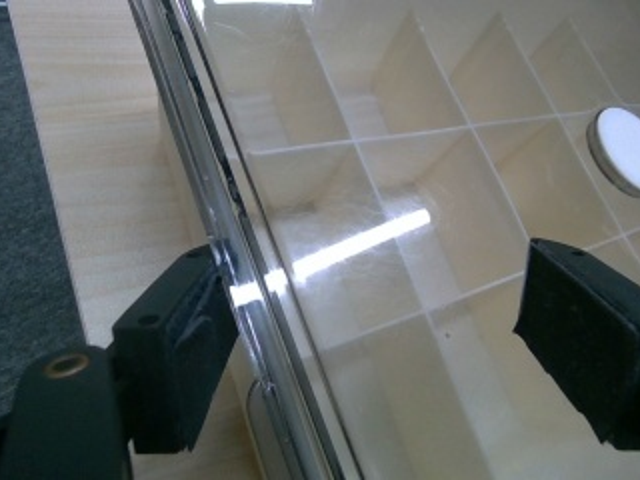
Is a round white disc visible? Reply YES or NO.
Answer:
YES
